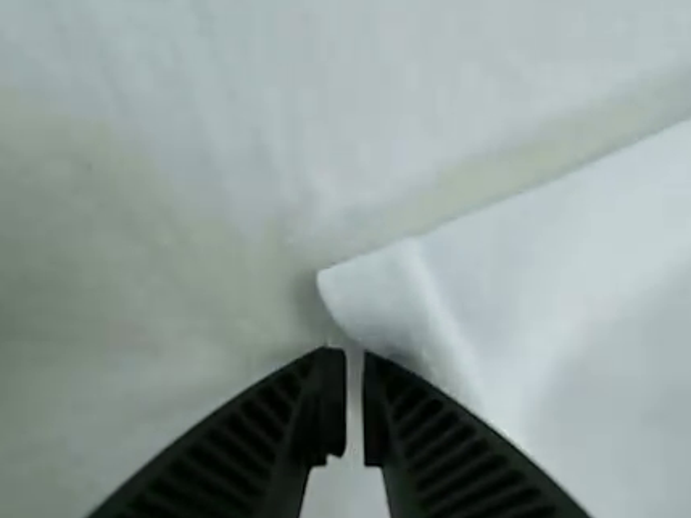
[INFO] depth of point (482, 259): 13.5 centimetres
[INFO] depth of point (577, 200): 13.3 centimetres
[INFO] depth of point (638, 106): 12.4 centimetres
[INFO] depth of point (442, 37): 11.8 centimetres
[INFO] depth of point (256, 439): 10.7 centimetres
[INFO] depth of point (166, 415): 14.5 centimetres
